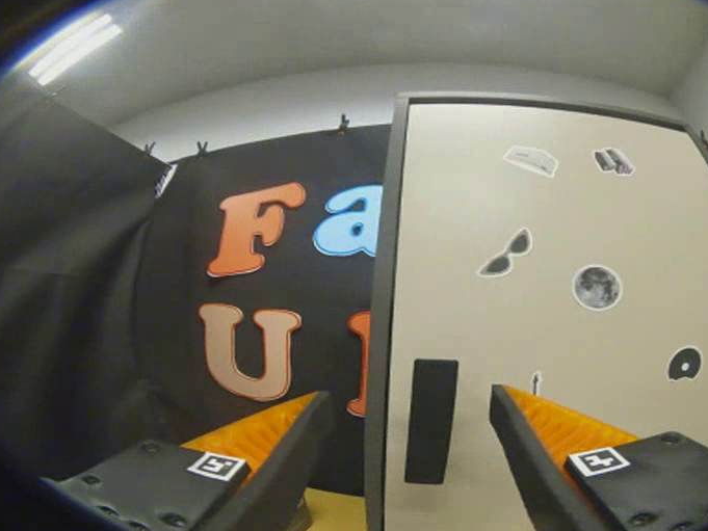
Prompt: camera to point [315, 215] distance pls
[cm] Leave out the unit.
Response: 89.0

Prompt: What is the depth value of point [615, 467], in cm? Leave out the unit.
Response: 5.1

Prompt: Work out how far point [578, 315] is from the camera's viewpoint. [cm] Leave out the unit.
Response: 22.1

Prompt: Camera-to-point [513, 140] range, in cm? Leave out the unit.
Response: 27.8

Prompt: I wonder if point [639, 268] is further away from the camera than point [414, 109]. (Y/N)
Response: N

Prompt: Say the depth of point [481, 364]. [cm] Leave out the unit.
Response: 23.3

